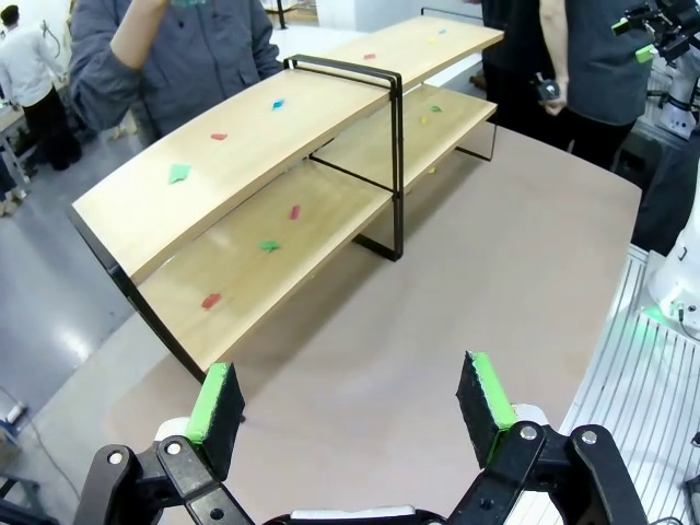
**Question:** How far is the point at (493, 426) from me, looking through this camera?
1: 20 cm 2: 10 cm
**Answer:** 2: 10 cm

**Question:** Tell me the distance between the camera and the point at (342, 455).
1: 52 cm 2: 36 cm
**Answer:** 1: 52 cm

**Question:** Estimate the camera's range to the point at (347, 308).
1: 68 cm 2: 130 cm
**Answer:** 1: 68 cm

**Question:** Give the depth of the point at (435, 170) relative to the camera.
1: 92 cm 2: 62 cm
**Answer:** 1: 92 cm

**Question:** Compute the depth of the point at (31, 374) in camera coordinates.
1: 976 cm 2: 527 cm 3: 154 cm 4: 284 cm
**Answer:** 3: 154 cm

**Question:** distance from camera to the point at (658, 291)?
1: 172 cm 2: 113 cm 3: 74 cm
**Answer:** 3: 74 cm

